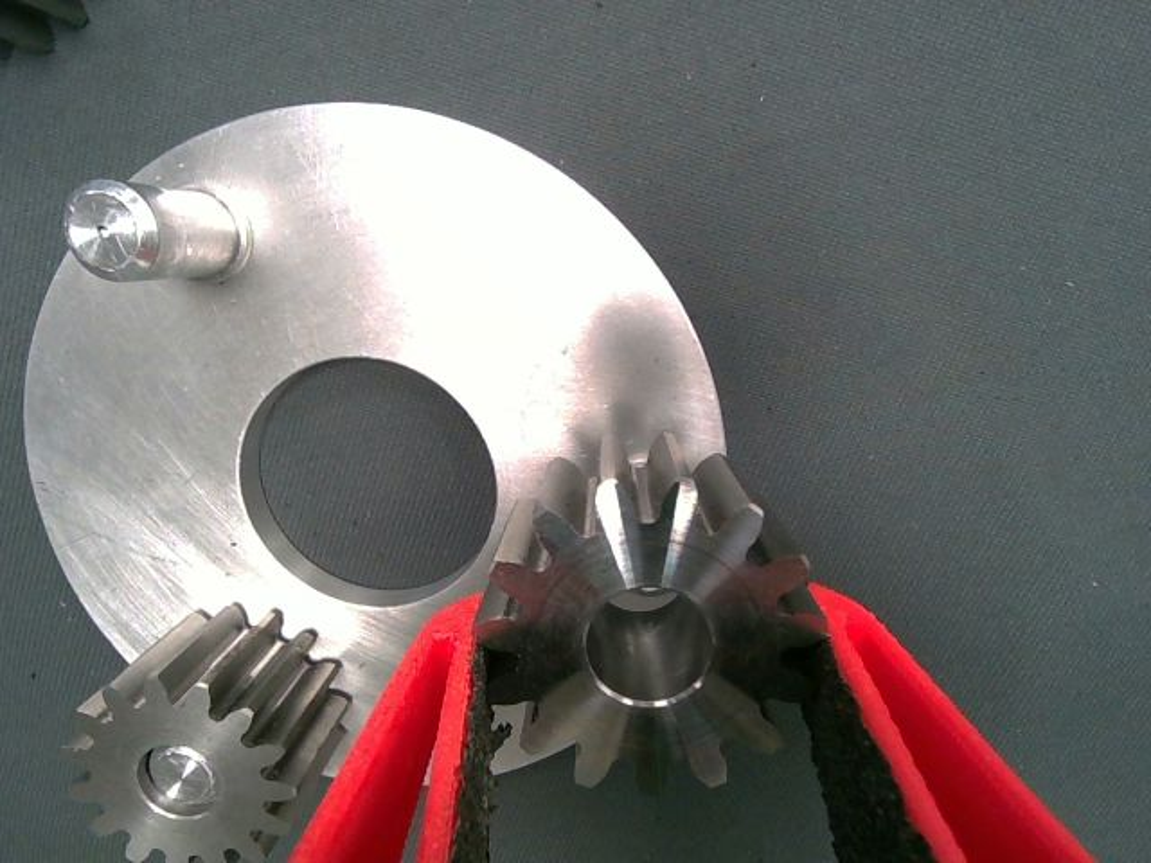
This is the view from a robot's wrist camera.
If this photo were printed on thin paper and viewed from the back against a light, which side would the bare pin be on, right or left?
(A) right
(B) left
(A) right
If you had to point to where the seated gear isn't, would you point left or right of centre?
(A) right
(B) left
(A) right
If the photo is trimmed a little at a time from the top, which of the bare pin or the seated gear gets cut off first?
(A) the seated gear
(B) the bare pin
(B) the bare pin
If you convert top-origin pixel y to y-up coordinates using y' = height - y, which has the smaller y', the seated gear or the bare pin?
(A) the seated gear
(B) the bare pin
(A) the seated gear
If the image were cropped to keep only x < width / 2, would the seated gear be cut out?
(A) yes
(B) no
(B) no
